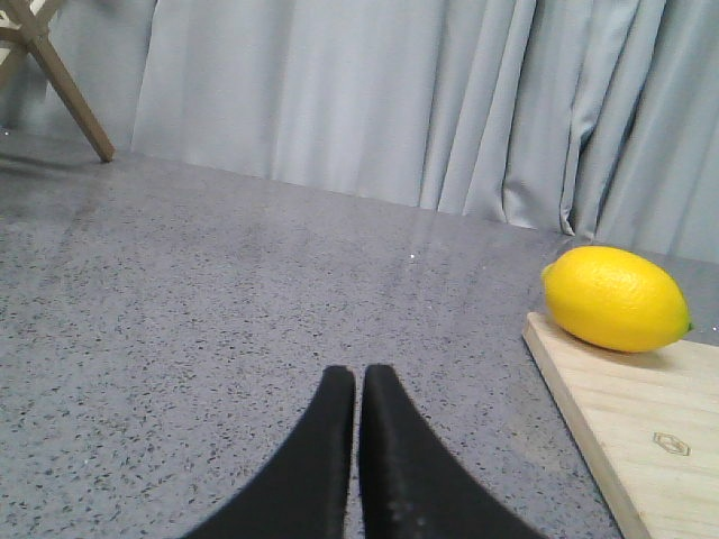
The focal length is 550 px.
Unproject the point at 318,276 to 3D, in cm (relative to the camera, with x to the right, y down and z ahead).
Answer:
(-3.3, 2.4, 44.4)

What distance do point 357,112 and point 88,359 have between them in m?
0.48

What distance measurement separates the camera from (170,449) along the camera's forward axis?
0.24 meters

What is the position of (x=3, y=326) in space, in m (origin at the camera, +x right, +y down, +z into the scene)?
(-0.192, 0.043, 0.302)

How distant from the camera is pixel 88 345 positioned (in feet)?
0.98

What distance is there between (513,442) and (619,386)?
82 mm

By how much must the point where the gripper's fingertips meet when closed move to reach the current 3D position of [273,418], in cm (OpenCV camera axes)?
(-4.1, 5.0, 15.3)

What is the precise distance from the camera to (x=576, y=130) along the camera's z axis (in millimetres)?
659

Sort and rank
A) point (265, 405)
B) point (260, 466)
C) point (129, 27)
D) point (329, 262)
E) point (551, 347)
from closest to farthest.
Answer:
point (260, 466) < point (265, 405) < point (551, 347) < point (329, 262) < point (129, 27)

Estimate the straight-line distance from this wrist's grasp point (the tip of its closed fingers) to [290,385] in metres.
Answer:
0.19

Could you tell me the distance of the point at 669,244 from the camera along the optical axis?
0.74m

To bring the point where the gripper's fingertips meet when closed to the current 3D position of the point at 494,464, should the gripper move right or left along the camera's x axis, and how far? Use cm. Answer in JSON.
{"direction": "right", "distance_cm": 6.5}

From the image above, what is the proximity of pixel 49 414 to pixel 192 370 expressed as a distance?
0.07 metres

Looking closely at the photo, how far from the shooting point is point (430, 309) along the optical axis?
42.3 cm

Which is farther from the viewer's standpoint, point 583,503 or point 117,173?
point 117,173

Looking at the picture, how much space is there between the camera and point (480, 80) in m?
0.66

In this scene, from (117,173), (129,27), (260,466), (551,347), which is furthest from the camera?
(129,27)

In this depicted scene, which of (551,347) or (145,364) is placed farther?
(551,347)

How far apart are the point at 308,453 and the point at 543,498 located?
212 mm

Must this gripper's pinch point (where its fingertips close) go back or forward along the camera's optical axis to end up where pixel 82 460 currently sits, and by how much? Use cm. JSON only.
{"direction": "forward", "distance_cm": 10.8}

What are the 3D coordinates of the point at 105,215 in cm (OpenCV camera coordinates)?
(-22.2, -2.8, 48.5)

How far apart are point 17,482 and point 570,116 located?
2.082 feet

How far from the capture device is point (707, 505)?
0.24 m

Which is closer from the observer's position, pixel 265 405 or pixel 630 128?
pixel 265 405

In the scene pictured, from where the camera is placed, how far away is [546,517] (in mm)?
241

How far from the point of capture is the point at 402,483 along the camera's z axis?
72 mm

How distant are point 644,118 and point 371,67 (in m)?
0.33
